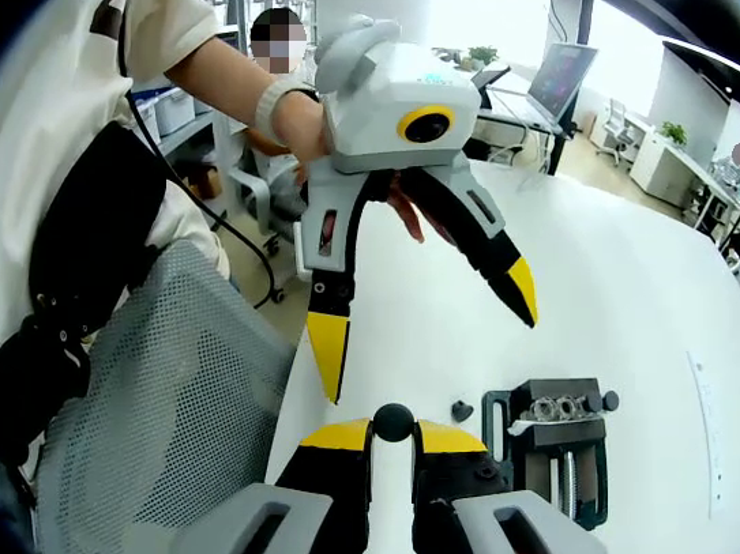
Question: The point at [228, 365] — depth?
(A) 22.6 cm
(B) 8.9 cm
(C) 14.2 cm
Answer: A

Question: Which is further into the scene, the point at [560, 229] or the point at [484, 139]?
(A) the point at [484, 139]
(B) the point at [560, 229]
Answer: A

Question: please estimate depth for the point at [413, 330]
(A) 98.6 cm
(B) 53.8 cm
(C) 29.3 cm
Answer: C

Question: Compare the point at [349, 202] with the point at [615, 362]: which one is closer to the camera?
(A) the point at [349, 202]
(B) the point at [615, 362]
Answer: A

